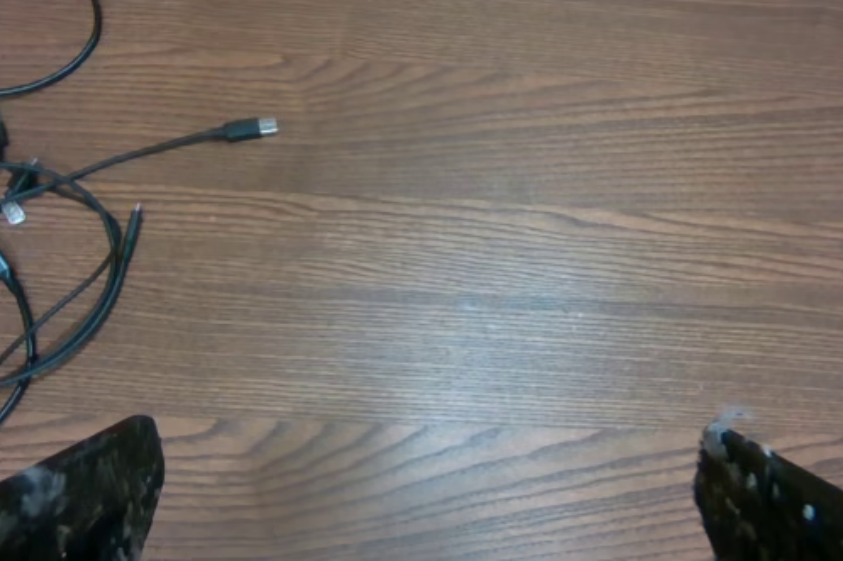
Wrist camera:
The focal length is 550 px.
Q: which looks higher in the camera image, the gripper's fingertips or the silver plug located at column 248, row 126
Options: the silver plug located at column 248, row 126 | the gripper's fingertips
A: the silver plug located at column 248, row 126
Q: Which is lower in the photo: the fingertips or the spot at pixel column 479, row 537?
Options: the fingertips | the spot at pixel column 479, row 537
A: the spot at pixel column 479, row 537
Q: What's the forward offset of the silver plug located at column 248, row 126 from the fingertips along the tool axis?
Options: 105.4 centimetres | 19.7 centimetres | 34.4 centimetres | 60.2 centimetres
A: 34.4 centimetres
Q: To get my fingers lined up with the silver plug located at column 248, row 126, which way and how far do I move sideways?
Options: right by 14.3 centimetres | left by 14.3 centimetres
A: left by 14.3 centimetres
